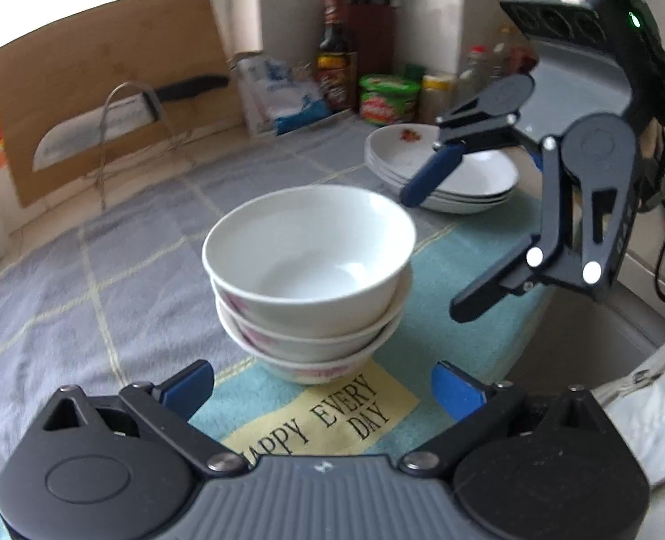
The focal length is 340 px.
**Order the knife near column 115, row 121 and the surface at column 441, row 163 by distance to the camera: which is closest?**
surface at column 441, row 163

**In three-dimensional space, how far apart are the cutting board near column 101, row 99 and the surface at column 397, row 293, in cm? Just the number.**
45.1

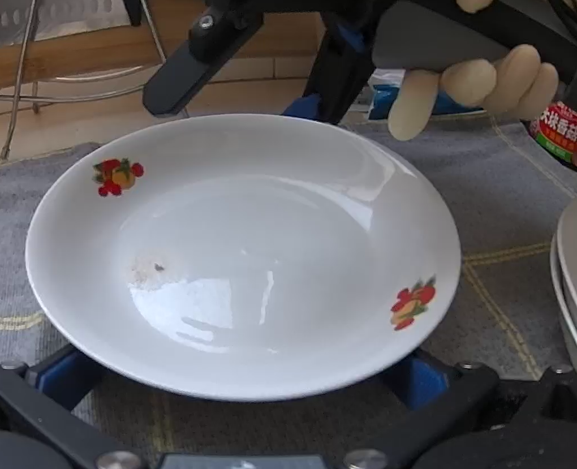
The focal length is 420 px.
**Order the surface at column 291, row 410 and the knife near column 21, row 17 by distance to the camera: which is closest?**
surface at column 291, row 410

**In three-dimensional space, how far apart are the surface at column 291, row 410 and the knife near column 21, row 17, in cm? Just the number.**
30.2

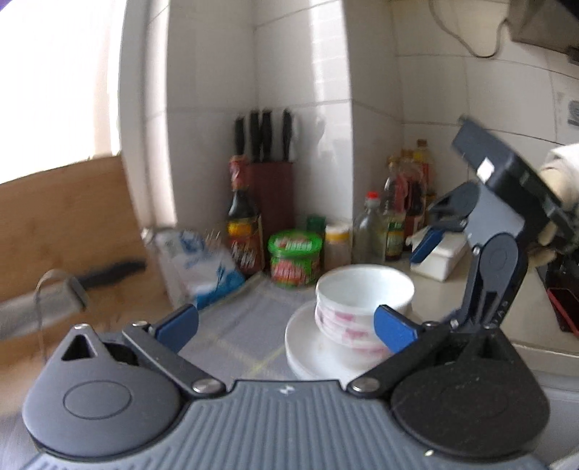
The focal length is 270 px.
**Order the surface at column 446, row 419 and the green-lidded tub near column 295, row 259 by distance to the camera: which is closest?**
surface at column 446, row 419

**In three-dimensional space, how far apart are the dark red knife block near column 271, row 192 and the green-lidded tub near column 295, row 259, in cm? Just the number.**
15.7

